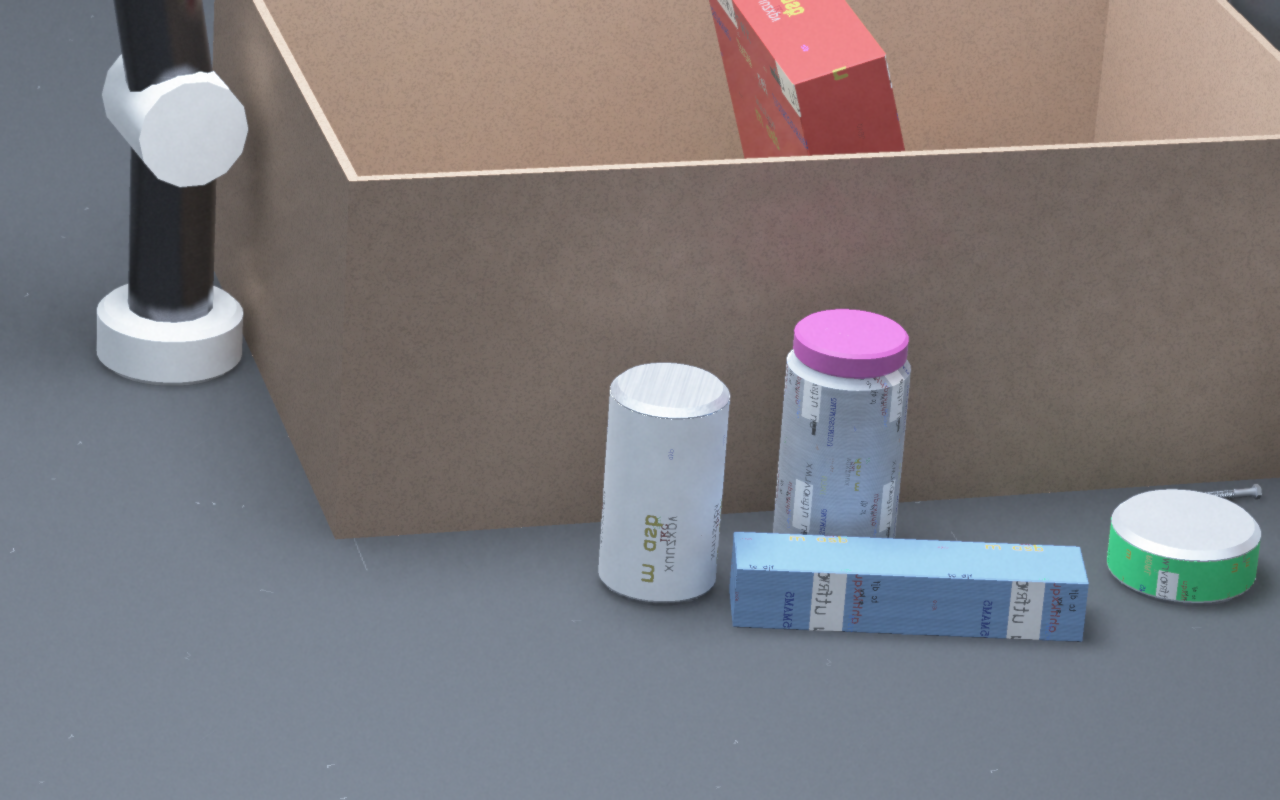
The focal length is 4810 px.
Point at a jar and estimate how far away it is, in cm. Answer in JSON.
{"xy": [843, 426], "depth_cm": 266.4}
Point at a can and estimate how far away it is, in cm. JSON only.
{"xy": [663, 483], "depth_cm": 263.7}
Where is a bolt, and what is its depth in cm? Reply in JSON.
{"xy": [1239, 493], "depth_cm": 283.8}
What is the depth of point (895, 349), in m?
2.661
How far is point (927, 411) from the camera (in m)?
2.788
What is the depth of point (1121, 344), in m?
2.803
